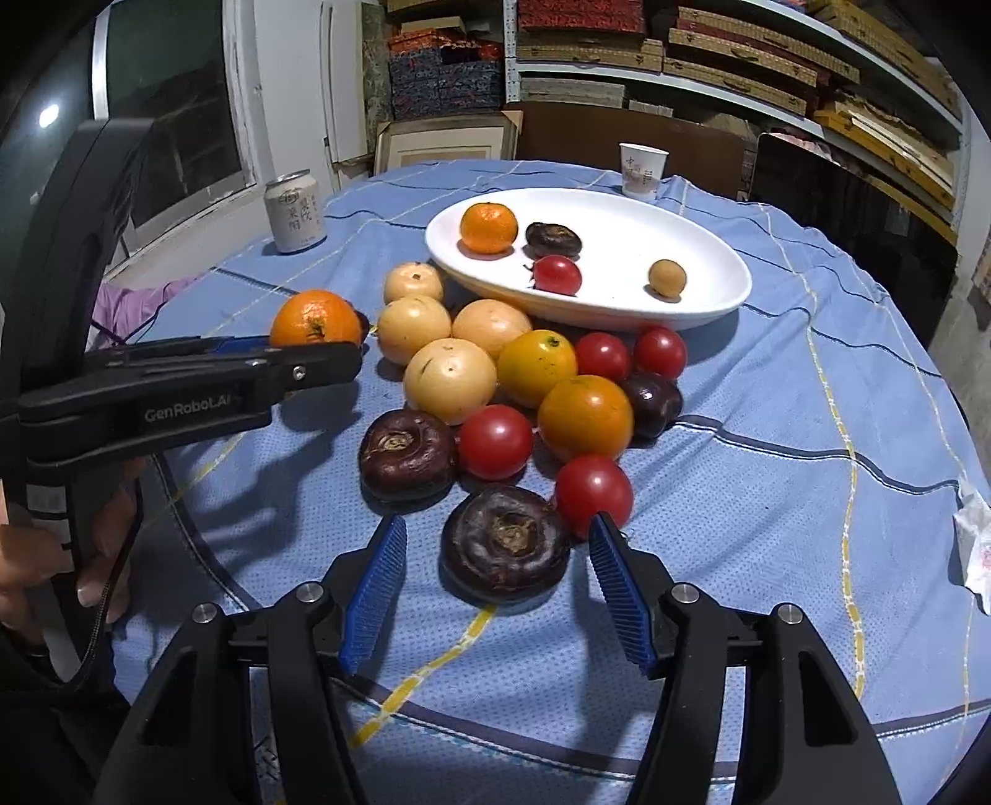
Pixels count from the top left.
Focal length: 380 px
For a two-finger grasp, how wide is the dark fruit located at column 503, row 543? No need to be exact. 4 cm.
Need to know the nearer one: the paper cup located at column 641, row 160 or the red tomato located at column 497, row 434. The red tomato.
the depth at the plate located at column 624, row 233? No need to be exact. 33 cm.
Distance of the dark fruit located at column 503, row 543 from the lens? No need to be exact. 12 cm.
